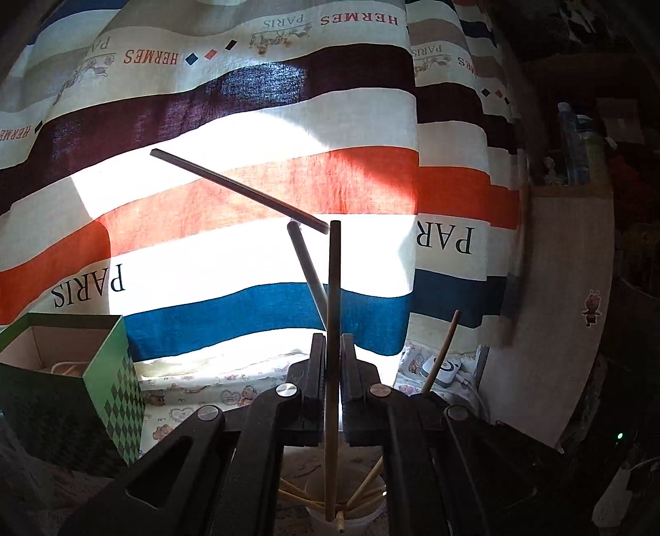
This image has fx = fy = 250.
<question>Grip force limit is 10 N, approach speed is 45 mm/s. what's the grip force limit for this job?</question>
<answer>10 N</answer>
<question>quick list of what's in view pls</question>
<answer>Gripper, thin sticks, striped curtain, green box, bottle, white container.</answer>
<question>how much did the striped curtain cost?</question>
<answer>Can't tell from the photo.</answer>
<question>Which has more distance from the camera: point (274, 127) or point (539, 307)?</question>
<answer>The more distant is point (539, 307).</answer>
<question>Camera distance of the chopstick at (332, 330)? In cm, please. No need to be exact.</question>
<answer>Its depth is about 10cm.</answer>
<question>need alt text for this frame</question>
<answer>A dark gripper holds a thin stick upright in front of a sunlit striped curtain.</answer>
